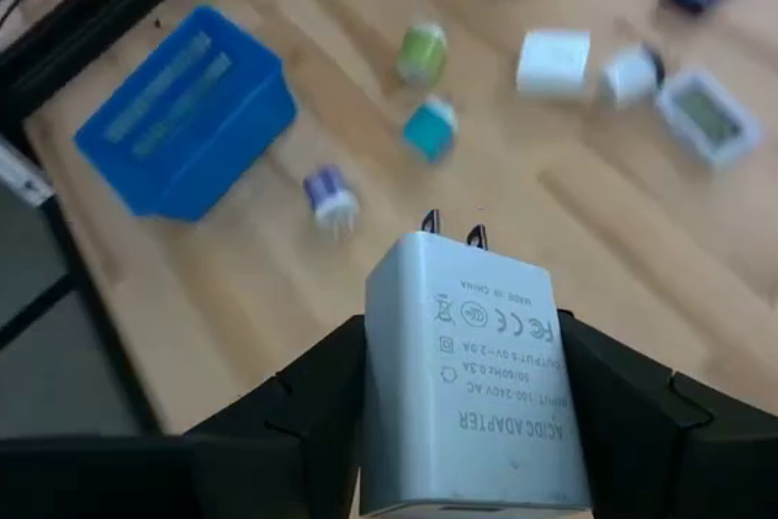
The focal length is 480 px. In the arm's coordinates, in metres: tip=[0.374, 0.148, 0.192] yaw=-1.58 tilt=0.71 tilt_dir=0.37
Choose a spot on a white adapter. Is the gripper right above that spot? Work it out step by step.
White adapter: at (554, 50)
Going straight down, the gripper lands at: (470, 341)
Gap right in the picture ≈ 0.026 m
Gap up in the picture ≈ 0.216 m
Picture right, in the arm's axes = (cos(yaw), sin(yaw)) = (cos(-1.58), sin(-1.58)) = (-0.009, -1.000)
Picture up, in the arm's axes = (-sin(yaw), cos(yaw)) = (1.000, -0.009)
Move = gap right × picture right + gap up × picture up = 0.026 × (-0.009, -1.000) + 0.216 × (1.000, -0.009) = (0.216, -0.028) m
New position = tip + move = (0.374, 0.148) + (0.216, -0.028) = (0.590, 0.120) m
Length of the move = √(0.216² + (-0.028)²) = 0.218 m
Lined up (within 0.02 m)? 0.218 ≥ 0.02, so no
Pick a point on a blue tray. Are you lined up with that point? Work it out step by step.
Blue tray: at (201, 108)
Going straight down, the gripper lands at: (470, 341)
Gap right in the picture ≈ -0.277 m
Gap up in the picture ≈ 0.236 m
Picture right, in the arm's axes = (cos(yaw), sin(yaw)) = (cos(-1.58), sin(-1.58)) = (-0.009, -1.000)
Picture up, in the arm's axes = (-sin(yaw), cos(yaw)) = (1.000, -0.009)
Move = gap right × picture right + gap up × picture up = -0.277 × (-0.009, -1.000) + 0.236 × (1.000, -0.009) = (0.238, 0.275) m
New position = tip + move = (0.374, 0.148) + (0.238, 0.275) = (0.612, 0.423) m
Length of the move = √(0.238² + 0.275²) = 0.364 m
Lined up (within 0.02 m)? 0.364 ≥ 0.02, so no
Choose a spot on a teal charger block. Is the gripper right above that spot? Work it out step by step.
Teal charger block: at (431, 129)
Going straight down, the gripper lands at: (470, 341)
Gap right in the picture ≈ -0.060 m
Gap up in the picture ≈ 0.168 m
Picture right, in the arm's axes = (cos(yaw), sin(yaw)) = (cos(-1.58), sin(-1.58)) = (-0.009, -1.000)
Picture up, in the arm's axes = (-sin(yaw), cos(yaw)) = (1.000, -0.009)
Move = gap right × picture right + gap up × picture up = -0.060 × (-0.009, -1.000) + 0.168 × (1.000, -0.009) = (0.169, 0.058) m
New position = tip + move = (0.374, 0.148) + (0.169, 0.058) = (0.543, 0.206) m
Length of the move = √(0.169² + 0.058²) = 0.179 m
Lined up (within 0.02 m)? 0.179 ≥ 0.02, so no
